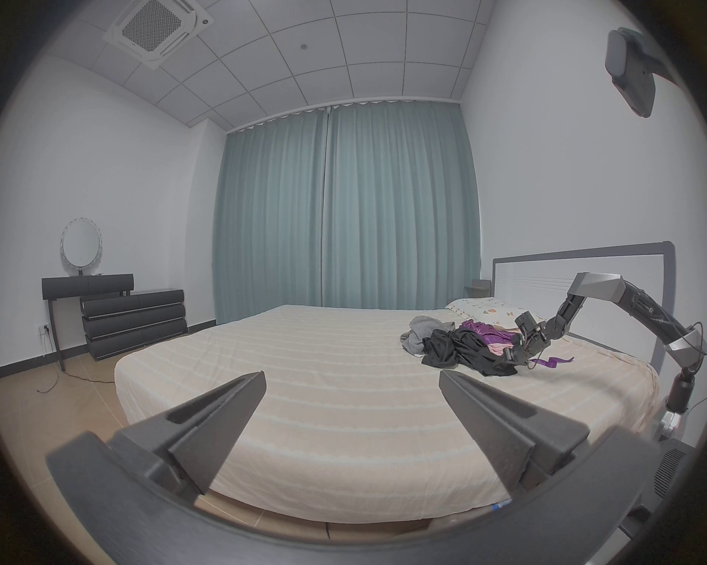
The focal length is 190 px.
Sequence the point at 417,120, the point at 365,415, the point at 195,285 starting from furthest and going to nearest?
the point at 195,285 → the point at 417,120 → the point at 365,415

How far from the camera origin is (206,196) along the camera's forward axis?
6.639 feet

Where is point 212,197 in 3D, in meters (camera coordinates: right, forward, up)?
(-1.937, 2.134, 1.179)

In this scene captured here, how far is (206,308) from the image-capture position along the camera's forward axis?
2.15m

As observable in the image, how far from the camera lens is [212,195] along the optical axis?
212.6 centimetres

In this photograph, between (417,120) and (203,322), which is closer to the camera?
(417,120)

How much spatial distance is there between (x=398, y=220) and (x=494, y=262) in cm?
101.1

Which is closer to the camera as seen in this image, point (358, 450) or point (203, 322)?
point (358, 450)

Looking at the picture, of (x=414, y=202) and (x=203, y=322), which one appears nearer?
(x=414, y=202)

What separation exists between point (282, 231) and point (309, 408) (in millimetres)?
2011

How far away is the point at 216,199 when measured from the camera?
2200mm

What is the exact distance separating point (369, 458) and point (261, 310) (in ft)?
7.28

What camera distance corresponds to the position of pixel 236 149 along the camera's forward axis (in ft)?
6.99

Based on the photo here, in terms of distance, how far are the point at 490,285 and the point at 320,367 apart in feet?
5.49

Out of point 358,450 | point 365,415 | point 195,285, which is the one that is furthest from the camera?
point 195,285

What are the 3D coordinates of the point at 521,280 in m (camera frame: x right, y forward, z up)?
(1.198, 1.077, 0.015)

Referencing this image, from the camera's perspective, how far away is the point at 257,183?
2093 mm

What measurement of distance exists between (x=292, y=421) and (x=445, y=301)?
1.88 m

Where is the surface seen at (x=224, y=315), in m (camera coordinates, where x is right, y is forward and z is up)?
(-1.749, 2.280, -0.452)

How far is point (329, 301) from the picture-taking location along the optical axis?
2.02 m

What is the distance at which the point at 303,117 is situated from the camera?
1.96 m

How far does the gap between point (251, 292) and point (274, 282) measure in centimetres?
36.8

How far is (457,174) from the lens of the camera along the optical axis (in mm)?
1745
